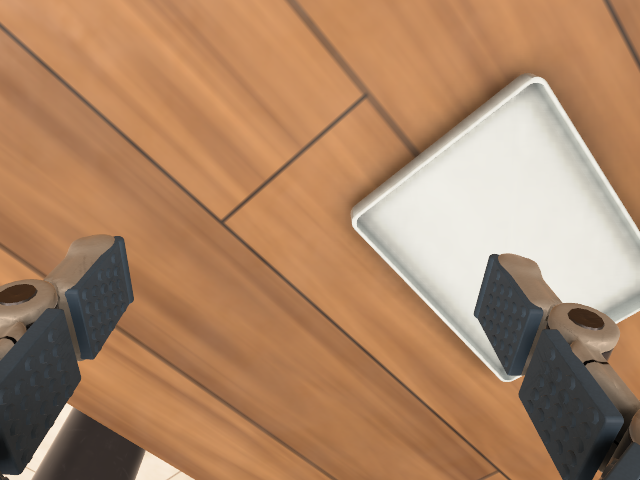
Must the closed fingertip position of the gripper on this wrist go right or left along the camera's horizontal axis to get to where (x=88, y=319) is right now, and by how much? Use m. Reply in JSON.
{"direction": "left", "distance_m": 0.054}

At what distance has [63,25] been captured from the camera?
0.256m

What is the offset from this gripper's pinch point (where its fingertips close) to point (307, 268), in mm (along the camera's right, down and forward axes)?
(-5, 10, 196)

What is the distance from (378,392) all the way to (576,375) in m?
0.324

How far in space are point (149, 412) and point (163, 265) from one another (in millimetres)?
160

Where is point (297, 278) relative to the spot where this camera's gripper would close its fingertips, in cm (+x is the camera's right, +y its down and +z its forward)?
(-1.3, 1.8, 20.1)

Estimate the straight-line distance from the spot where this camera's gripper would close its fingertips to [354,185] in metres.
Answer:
0.173

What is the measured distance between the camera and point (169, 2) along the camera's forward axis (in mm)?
251

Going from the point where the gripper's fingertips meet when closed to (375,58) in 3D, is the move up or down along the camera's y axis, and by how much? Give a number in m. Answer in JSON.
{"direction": "up", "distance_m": 0.116}

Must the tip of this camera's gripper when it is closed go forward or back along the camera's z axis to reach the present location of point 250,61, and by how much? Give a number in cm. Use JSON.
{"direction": "forward", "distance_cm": 12.7}

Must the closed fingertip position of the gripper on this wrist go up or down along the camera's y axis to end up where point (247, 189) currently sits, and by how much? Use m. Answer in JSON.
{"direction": "up", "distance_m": 0.044}

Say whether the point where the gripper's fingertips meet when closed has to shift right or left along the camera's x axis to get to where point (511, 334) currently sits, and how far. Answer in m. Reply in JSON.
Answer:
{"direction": "right", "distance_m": 0.054}

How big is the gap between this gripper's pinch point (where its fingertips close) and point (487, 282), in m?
0.054

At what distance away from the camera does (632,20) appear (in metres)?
0.257

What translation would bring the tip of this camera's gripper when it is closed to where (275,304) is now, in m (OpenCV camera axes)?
(-0.030, 0.039, 0.212)

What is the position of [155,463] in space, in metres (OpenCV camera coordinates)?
(-0.621, 0.843, 1.725)

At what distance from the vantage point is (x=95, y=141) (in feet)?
0.947

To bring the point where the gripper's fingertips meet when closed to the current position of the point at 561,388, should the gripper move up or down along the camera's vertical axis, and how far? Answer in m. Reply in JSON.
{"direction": "down", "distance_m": 0.021}

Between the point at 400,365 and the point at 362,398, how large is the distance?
0.049 meters

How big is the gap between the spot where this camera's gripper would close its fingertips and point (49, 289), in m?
0.068
